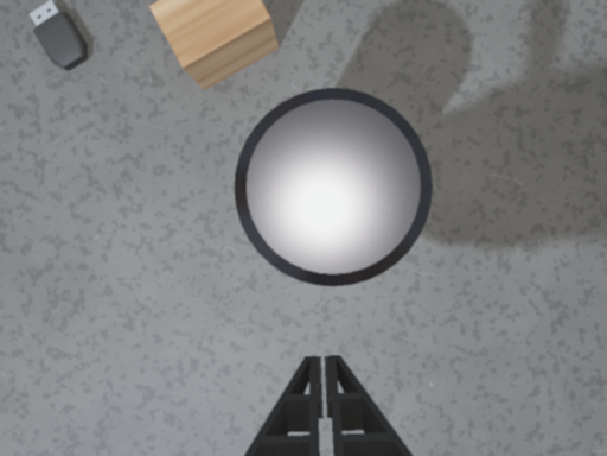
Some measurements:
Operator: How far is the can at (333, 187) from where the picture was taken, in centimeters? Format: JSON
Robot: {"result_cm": 12.2}
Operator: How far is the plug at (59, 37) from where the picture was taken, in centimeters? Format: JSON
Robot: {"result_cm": 24.8}
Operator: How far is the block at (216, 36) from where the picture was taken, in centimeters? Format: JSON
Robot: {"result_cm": 21.3}
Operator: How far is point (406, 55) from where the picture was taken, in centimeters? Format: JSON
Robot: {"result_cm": 25.1}
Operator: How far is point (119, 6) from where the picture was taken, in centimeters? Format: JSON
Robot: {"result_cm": 25.6}
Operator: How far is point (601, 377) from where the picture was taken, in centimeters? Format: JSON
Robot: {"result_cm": 25.4}
